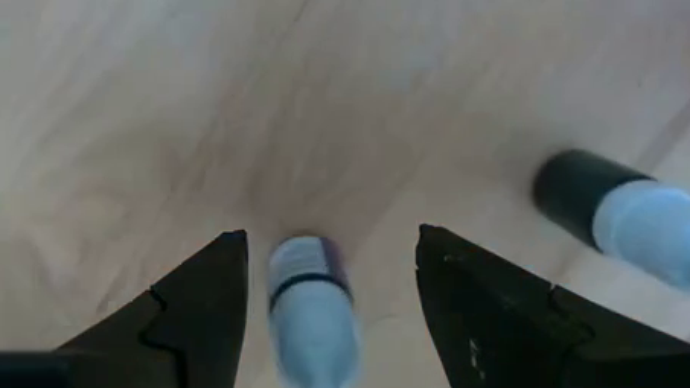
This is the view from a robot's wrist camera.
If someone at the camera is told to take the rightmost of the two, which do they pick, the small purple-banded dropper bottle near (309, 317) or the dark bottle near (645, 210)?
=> The dark bottle
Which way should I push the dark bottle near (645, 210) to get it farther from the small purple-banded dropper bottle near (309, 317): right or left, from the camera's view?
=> Right
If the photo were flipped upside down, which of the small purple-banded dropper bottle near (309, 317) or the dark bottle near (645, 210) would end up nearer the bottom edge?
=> The dark bottle
